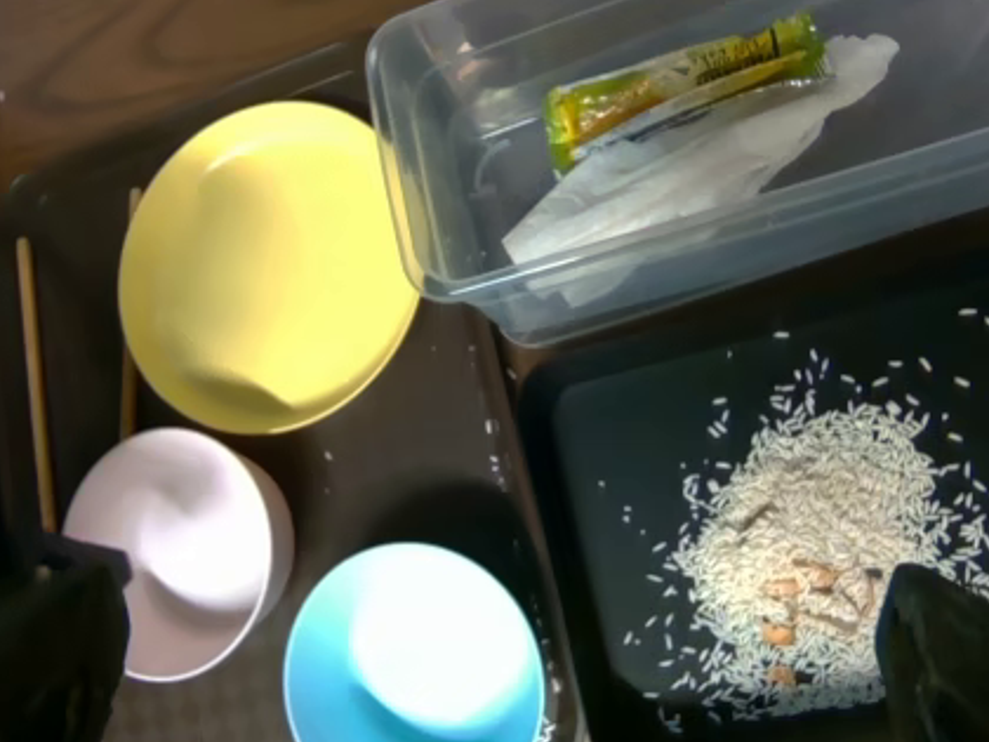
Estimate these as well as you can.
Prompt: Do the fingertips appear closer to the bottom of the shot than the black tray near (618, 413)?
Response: Yes.

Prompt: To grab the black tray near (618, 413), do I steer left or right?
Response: The black tray near (618, 413)? right.

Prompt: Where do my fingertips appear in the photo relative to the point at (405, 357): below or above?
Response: In the photo, the fingertips are below the point at (405, 357).

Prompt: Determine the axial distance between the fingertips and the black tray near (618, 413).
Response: It's 256 millimeters.

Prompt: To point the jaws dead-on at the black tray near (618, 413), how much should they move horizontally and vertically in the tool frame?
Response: The gripper should go 59 millimeters right and 112 millimeters down.

